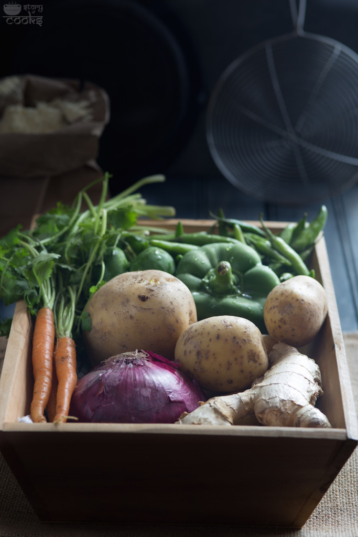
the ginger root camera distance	50.8cm.
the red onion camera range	51.0cm.
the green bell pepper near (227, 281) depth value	59.6cm.
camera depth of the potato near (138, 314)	55.8cm.
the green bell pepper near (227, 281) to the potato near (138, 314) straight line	8.1cm.
